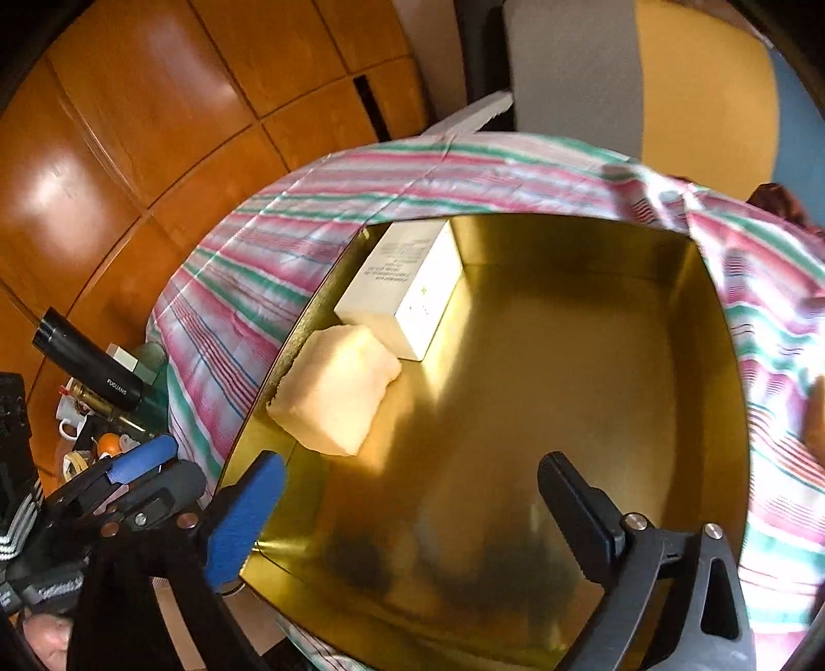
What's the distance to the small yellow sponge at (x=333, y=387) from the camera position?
Somewhere near 17.3 cm.

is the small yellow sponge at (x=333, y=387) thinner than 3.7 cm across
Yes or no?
no

